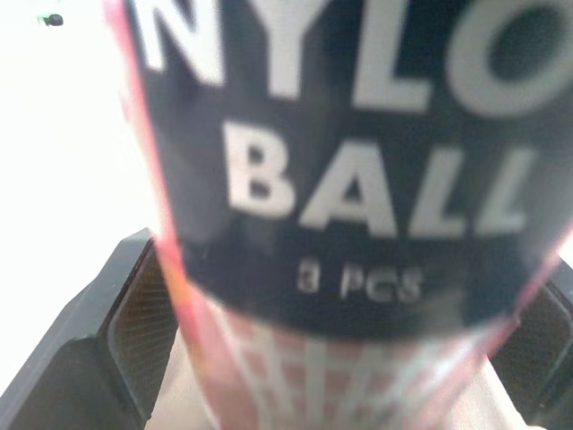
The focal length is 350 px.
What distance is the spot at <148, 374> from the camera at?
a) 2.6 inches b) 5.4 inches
a

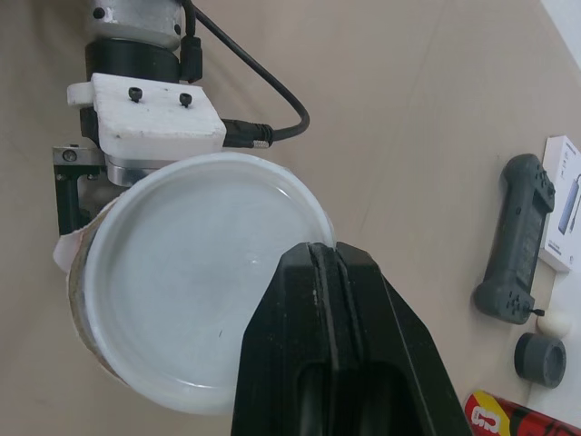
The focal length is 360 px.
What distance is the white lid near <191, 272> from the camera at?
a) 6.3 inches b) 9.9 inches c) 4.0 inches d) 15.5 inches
c

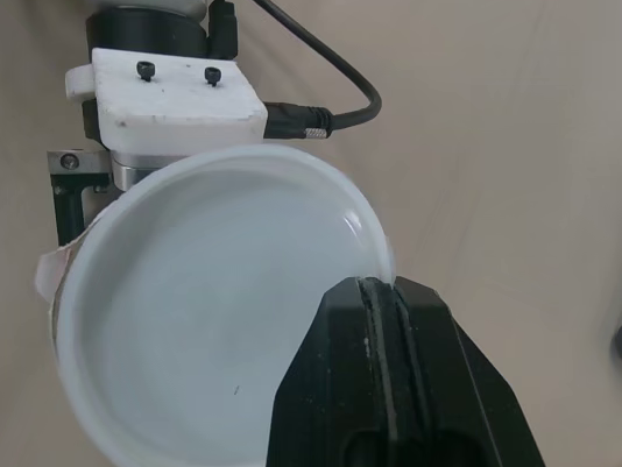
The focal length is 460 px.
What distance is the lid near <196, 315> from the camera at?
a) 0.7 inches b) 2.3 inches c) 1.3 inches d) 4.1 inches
d

